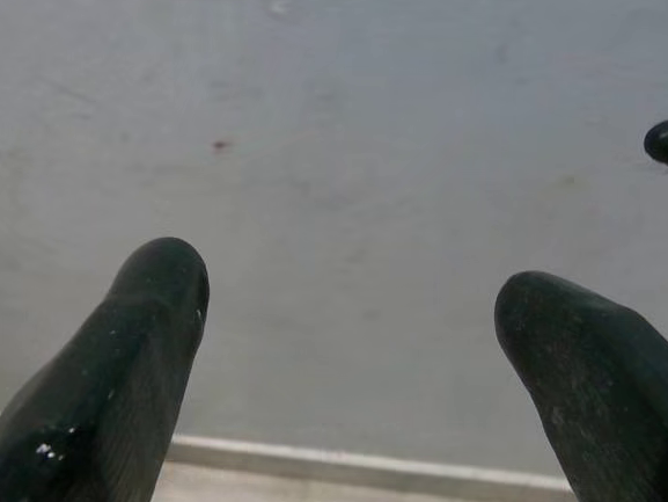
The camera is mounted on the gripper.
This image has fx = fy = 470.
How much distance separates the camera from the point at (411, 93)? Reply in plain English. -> The point at (411, 93) lies at roughly 41 cm from the camera.
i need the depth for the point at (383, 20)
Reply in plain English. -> The point at (383, 20) appears at a camera distance of 38 cm.
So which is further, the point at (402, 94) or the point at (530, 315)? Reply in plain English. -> Comparing the point at (530, 315) and the point at (402, 94), the more distant object is the point at (402, 94).
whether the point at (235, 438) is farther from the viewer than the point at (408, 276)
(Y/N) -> Y
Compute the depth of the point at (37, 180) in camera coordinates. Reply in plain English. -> In this image, the depth of the point at (37, 180) is roughly 50 cm.
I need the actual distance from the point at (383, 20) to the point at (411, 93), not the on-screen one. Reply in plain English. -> The point at (411, 93) lies at a distance from the point at (383, 20) of about 7 cm.
